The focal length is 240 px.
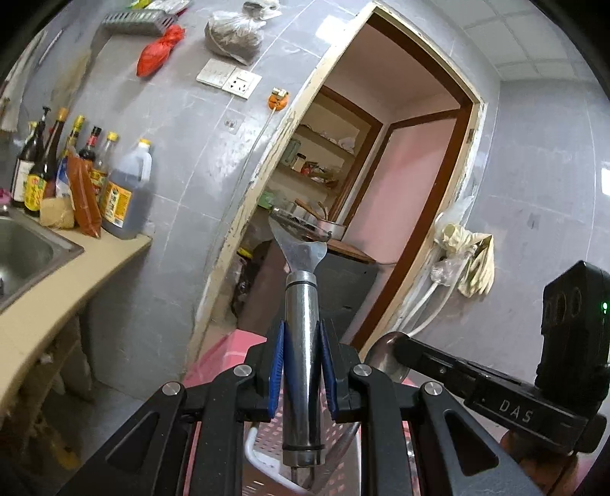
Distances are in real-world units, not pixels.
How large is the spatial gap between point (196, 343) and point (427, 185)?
139.9 centimetres

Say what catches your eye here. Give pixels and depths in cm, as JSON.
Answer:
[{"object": "peeler", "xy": [299, 244], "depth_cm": 14.7}, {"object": "steel spoon", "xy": [383, 357], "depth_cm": 14.7}]

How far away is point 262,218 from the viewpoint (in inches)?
74.61

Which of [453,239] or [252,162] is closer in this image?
[252,162]

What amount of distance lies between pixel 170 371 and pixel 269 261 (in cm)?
90.0

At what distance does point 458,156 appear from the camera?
0.800m

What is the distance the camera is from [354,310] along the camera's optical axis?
1.334 metres

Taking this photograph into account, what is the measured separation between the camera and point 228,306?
164.9cm

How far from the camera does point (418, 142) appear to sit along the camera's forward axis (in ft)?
4.386

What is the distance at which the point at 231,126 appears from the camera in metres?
0.529

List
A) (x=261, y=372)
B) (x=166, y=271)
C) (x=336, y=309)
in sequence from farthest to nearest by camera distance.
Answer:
(x=336, y=309)
(x=166, y=271)
(x=261, y=372)

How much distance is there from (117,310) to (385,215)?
5.014 ft

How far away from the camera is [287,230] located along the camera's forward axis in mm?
165

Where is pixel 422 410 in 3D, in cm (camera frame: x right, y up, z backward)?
(4.0, -4.7, -5.9)

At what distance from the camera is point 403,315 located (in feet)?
2.928

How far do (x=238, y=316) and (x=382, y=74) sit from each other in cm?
227.6

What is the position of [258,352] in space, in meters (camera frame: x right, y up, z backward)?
(-0.019, -0.037, -0.096)

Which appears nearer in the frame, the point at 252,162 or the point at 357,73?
the point at 252,162
